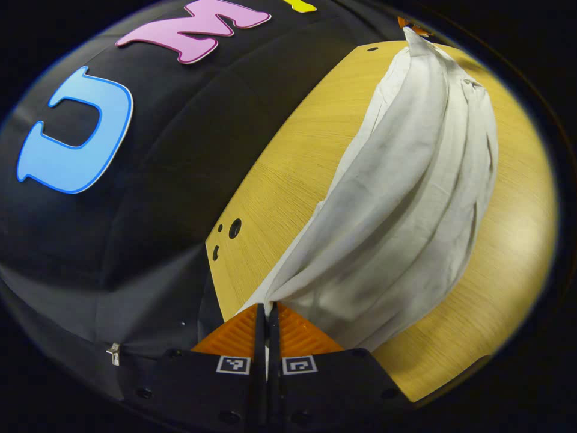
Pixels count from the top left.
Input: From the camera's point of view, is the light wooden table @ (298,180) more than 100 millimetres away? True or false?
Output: true
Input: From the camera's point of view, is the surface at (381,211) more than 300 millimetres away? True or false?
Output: false
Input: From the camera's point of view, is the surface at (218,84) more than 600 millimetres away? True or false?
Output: false
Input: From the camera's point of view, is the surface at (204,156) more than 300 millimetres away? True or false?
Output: true
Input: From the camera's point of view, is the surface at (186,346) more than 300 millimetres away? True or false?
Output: true
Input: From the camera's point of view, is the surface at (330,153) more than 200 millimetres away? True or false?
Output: true
